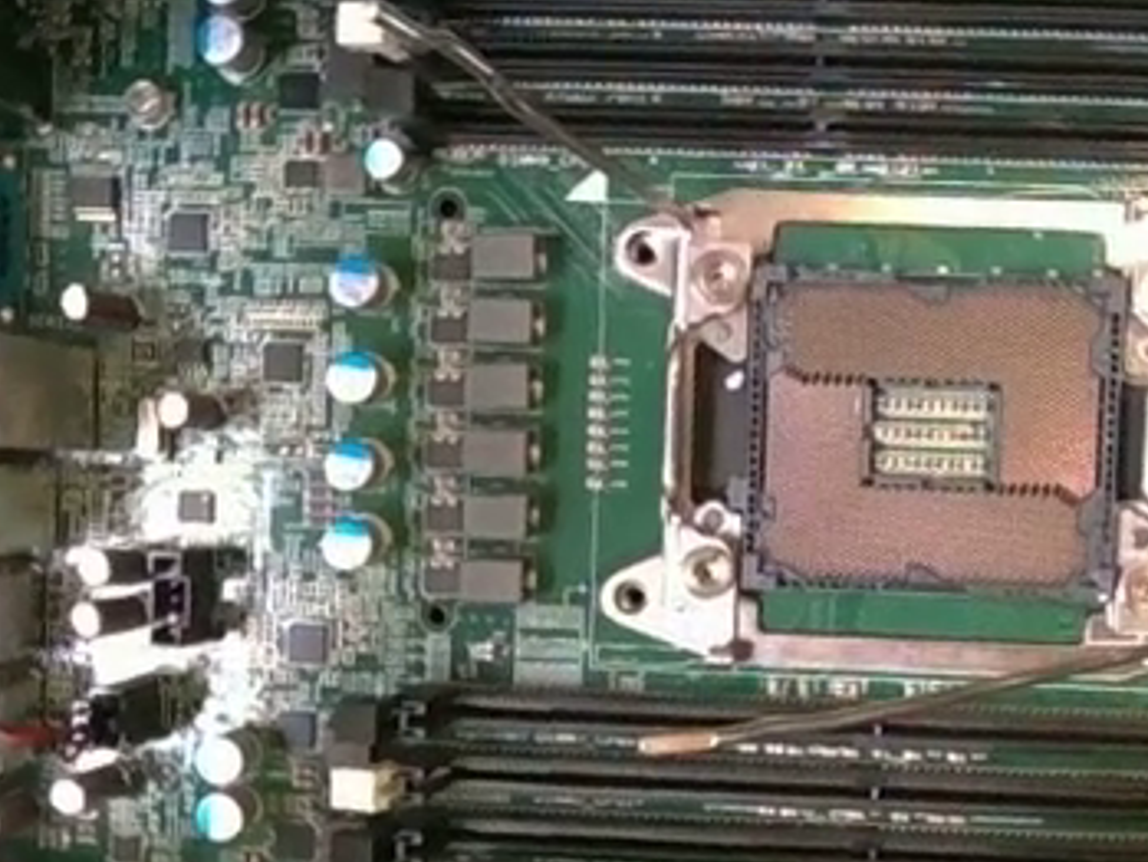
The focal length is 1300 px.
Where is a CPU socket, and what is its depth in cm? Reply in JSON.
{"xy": [1001, 426], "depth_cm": 20.7}
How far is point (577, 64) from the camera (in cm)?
20.5
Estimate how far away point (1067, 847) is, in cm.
20.8
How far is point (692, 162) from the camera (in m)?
0.209
